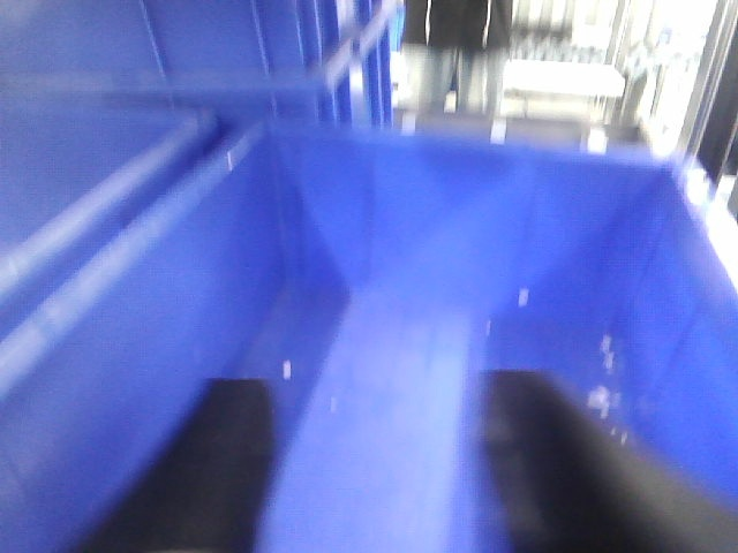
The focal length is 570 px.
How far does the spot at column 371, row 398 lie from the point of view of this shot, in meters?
Around 0.449 meters

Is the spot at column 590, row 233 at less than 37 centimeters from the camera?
No

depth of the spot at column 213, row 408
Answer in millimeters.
Around 101 millimeters

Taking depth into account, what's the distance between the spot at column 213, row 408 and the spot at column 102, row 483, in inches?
Around 10.0 inches

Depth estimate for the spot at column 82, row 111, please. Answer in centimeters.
Around 51.5 centimeters

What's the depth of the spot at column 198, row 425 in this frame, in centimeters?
Around 9.6 centimeters

